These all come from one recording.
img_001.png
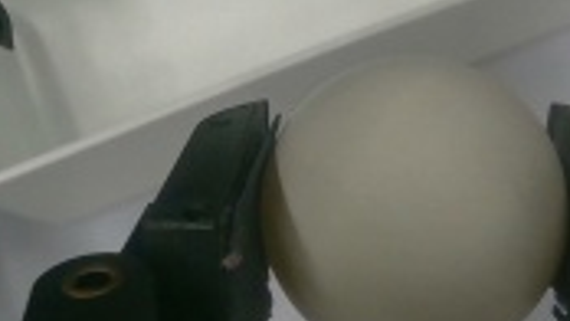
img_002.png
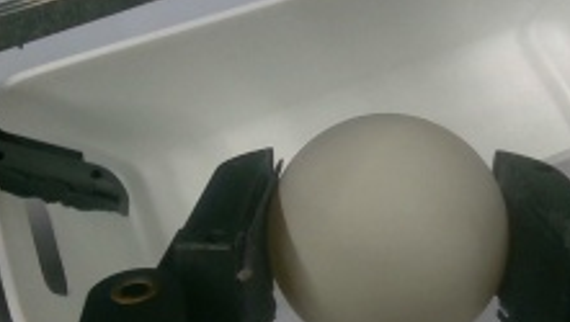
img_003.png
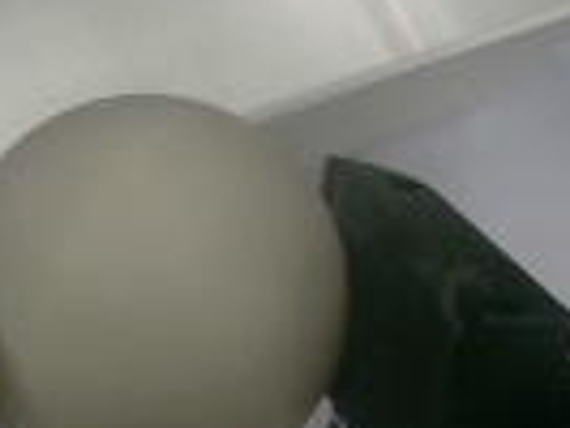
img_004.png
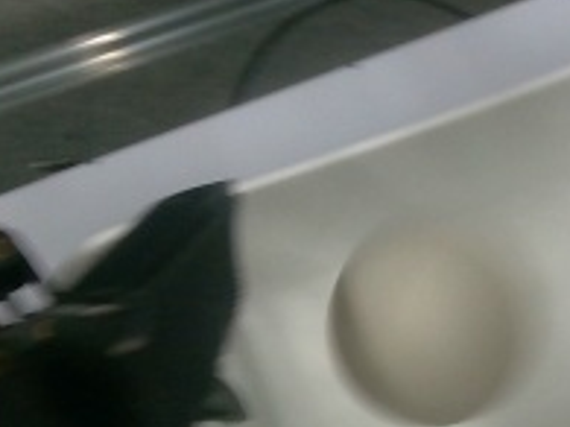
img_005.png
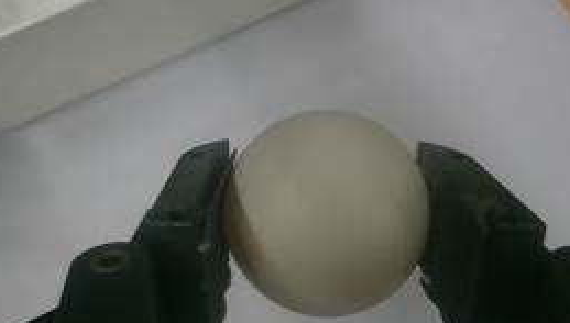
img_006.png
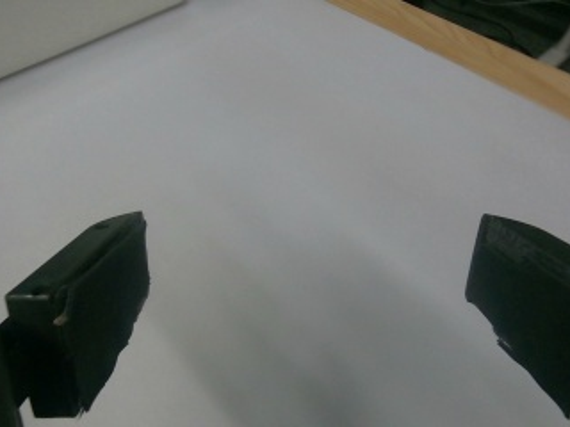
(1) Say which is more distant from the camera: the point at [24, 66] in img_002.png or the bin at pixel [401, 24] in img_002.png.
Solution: the point at [24, 66] in img_002.png
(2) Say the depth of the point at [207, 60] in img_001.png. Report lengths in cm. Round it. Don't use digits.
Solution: thirty-one centimetres
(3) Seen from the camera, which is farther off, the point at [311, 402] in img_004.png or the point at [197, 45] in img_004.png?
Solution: the point at [197, 45] in img_004.png
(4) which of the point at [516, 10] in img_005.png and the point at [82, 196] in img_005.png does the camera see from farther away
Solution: the point at [516, 10] in img_005.png
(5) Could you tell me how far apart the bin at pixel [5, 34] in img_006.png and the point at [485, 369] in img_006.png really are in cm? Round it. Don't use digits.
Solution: forty centimetres
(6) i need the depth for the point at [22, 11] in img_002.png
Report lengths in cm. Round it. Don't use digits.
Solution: one hundred eighteen centimetres
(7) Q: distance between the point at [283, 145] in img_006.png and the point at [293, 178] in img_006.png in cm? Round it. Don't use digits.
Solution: three centimetres
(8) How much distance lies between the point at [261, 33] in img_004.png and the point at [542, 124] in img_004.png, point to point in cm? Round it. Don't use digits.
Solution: one hundred four centimetres
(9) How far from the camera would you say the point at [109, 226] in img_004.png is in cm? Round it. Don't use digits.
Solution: thirty centimetres
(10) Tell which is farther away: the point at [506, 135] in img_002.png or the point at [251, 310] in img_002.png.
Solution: the point at [506, 135] in img_002.png
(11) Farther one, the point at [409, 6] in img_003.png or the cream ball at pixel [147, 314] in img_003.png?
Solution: the point at [409, 6] in img_003.png
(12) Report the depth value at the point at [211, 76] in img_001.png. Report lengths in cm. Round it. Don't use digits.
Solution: thirty centimetres
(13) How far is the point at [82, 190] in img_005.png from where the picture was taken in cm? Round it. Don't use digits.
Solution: twenty-eight centimetres
